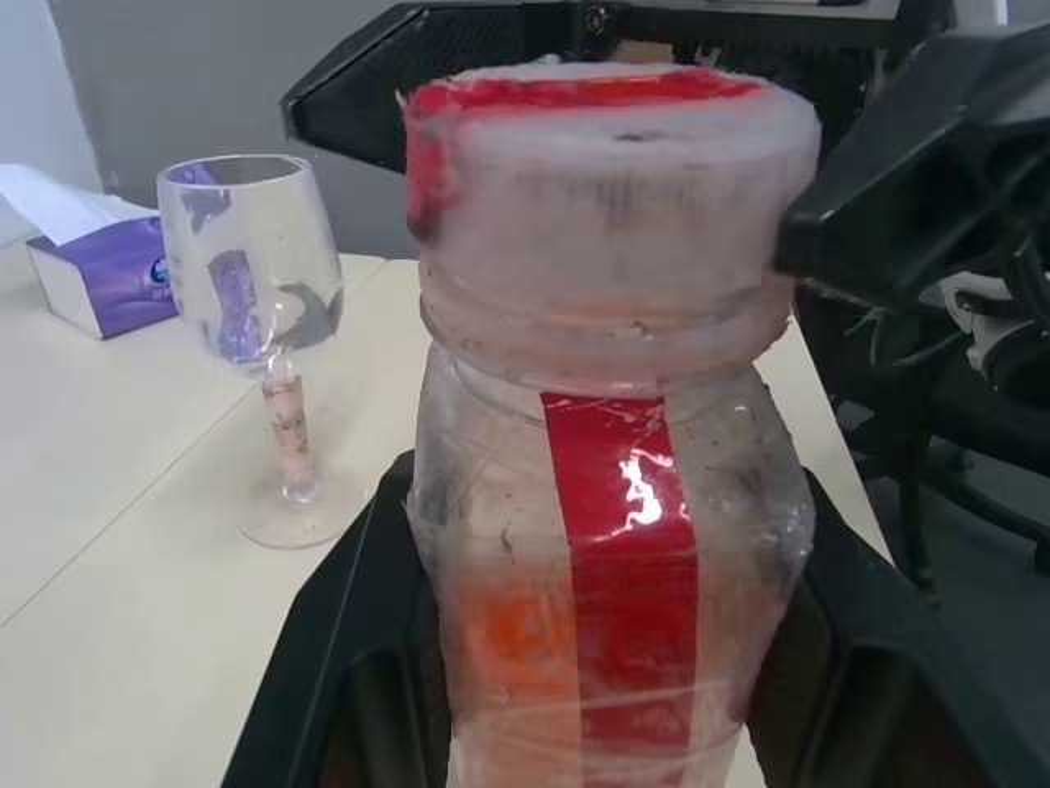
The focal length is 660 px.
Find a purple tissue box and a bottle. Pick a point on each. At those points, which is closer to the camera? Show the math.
Purple tissue box: at (104, 279), depth ≈ 47.2 cm
Bottle: at (611, 509), depth ≈ 5.8 cm
Depths: 5.8 < 47.2
Answer: bottle
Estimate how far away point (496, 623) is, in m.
0.063
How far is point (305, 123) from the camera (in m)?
0.094
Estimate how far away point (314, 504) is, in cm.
33.3
